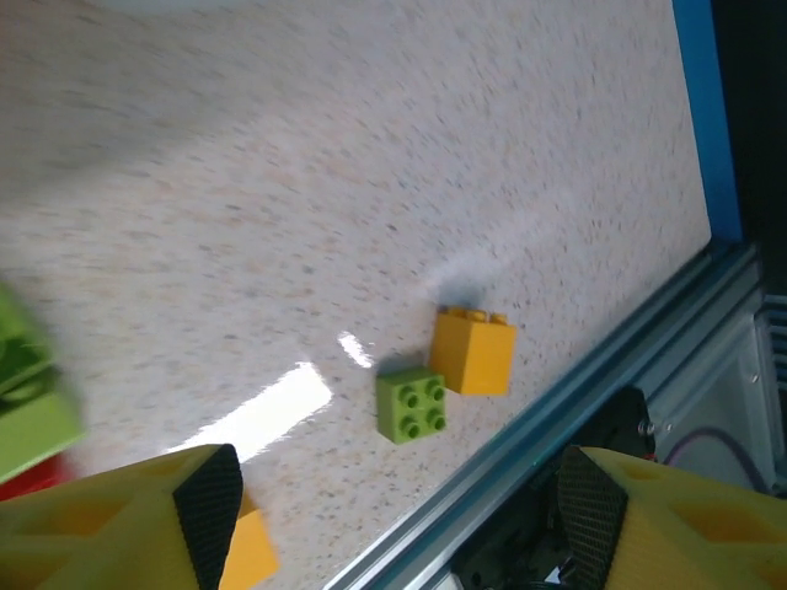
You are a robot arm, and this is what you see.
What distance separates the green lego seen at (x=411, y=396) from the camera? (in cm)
24.0
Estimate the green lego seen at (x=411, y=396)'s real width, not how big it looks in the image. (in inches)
1.4
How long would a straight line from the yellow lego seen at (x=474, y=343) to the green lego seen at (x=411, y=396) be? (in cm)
4.2
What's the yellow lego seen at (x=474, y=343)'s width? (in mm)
44
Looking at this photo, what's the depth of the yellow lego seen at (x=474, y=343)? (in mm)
247
